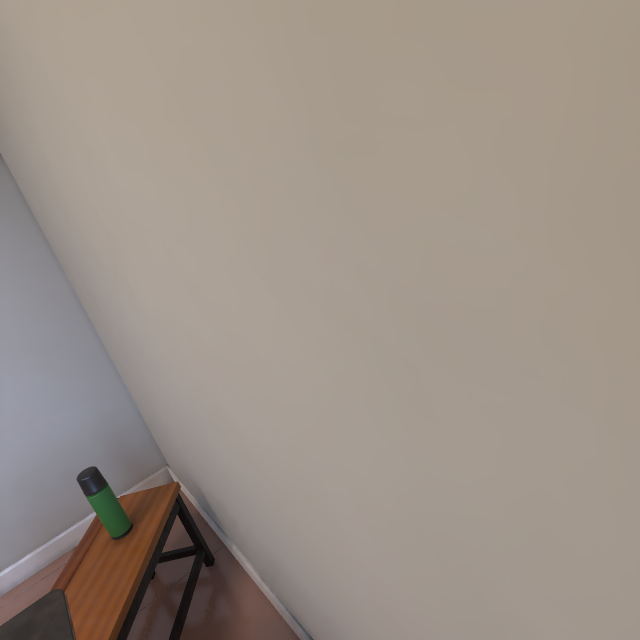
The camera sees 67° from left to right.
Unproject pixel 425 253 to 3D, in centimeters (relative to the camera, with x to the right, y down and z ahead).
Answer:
(6.8, -4.3, 31.0)

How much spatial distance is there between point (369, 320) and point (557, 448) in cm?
16.6

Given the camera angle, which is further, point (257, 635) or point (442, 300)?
point (257, 635)

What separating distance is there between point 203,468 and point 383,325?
1.353 m

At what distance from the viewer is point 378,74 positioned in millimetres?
273

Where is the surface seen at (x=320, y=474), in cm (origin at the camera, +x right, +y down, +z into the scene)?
(0.1, 21.7, 67.5)

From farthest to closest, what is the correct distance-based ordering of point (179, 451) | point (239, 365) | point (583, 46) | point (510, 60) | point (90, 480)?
point (179, 451) > point (90, 480) > point (239, 365) > point (510, 60) > point (583, 46)

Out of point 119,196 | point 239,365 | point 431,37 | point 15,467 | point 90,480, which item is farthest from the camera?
point 15,467

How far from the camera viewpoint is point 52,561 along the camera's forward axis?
228.0cm

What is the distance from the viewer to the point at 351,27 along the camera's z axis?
10.74 inches

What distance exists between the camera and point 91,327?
7.429ft

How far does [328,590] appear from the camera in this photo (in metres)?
0.967

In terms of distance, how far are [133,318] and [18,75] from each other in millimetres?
602

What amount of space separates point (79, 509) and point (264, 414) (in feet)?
6.773

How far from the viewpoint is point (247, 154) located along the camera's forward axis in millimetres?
428

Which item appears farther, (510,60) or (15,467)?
(15,467)

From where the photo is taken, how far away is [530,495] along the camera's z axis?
33.8 cm

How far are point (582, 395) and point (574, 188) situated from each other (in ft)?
0.380

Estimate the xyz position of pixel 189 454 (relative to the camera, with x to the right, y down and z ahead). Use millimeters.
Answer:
(-458, 473, 1687)

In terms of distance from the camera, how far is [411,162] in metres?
0.284

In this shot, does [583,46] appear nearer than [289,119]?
Yes

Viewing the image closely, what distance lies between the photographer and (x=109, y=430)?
2368 millimetres

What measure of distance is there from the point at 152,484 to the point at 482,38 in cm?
267.0
